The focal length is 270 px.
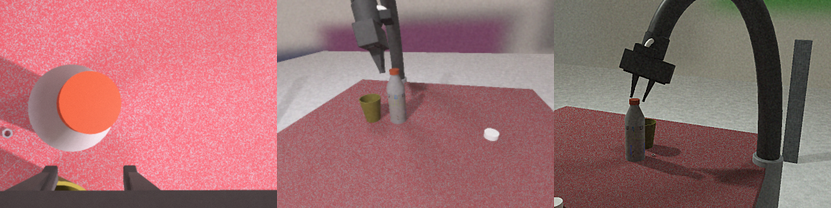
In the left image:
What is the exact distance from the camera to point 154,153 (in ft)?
1.10

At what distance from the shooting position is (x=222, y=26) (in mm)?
386

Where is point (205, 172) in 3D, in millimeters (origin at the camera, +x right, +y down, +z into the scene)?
(86, 88, 362)

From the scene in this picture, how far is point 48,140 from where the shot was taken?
0.541 feet

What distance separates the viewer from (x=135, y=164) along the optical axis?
32.6 cm

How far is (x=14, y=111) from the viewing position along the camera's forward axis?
278 mm

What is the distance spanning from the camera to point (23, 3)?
28.7cm

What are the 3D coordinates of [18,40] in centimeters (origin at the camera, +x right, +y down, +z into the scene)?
(-13.0, -6.9, 28.3)

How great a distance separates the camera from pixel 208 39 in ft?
1.23

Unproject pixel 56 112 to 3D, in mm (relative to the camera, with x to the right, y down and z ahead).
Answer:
(-44, 5, 142)

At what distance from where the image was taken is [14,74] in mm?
280

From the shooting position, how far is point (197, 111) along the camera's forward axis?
14.27 inches
